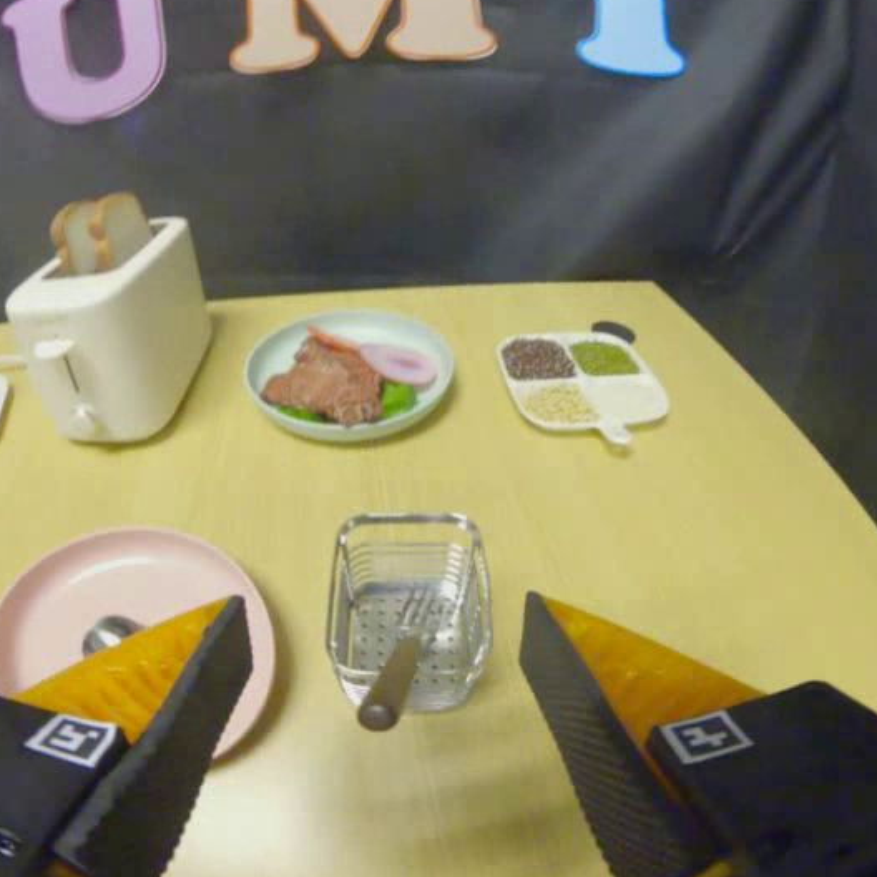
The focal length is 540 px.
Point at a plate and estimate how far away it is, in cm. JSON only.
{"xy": [361, 326], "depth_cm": 59.8}
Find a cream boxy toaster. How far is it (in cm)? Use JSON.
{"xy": [110, 326], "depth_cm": 38.7}
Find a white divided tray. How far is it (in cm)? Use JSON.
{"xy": [627, 396], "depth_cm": 49.6}
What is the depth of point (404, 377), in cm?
51.3
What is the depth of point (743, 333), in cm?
82.4
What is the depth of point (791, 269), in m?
0.735
